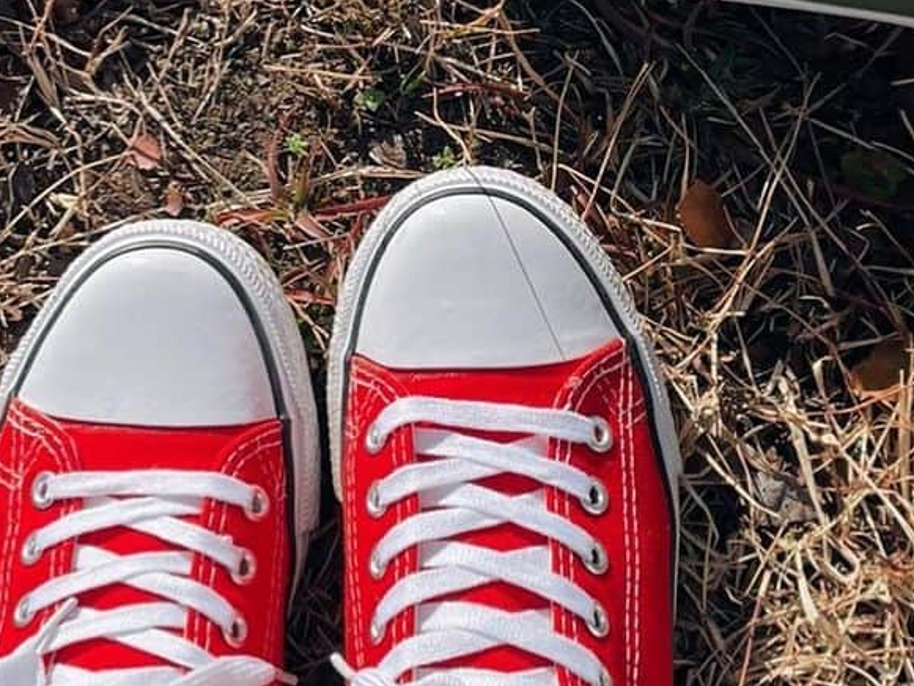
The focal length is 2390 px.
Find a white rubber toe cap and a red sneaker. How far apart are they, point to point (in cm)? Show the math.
White rubber toe cap: at (479, 290), depth ≈ 70.0 cm
Red sneaker: at (140, 573), depth ≈ 69.5 cm
Difference in the image plane ≈ 12.8 cm
Depth difference = 70.0 − 69.5 = 0.5 cm
Straight-line distance = √(difference in the image plane² + depth difference²) = √(12.8² + 0.5²) = 12.8 cm
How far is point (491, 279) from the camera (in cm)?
70.0
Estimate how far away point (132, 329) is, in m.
0.70
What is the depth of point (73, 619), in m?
0.69
